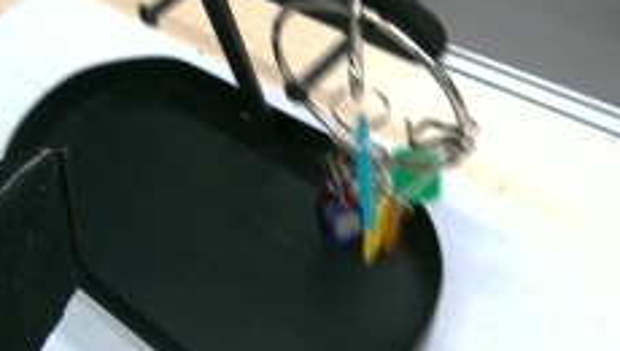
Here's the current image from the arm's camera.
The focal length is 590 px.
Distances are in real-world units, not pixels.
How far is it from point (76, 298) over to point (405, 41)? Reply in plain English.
Around 26.5 cm.

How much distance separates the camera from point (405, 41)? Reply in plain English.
Looks like 18.4 cm.

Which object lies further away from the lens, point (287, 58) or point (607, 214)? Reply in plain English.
Looks like point (287, 58).

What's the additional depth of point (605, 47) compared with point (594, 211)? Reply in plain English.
by 85.8 cm

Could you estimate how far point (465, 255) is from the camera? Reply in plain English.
That's 33.6 cm.

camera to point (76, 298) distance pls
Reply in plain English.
I'd estimate 35.1 cm.

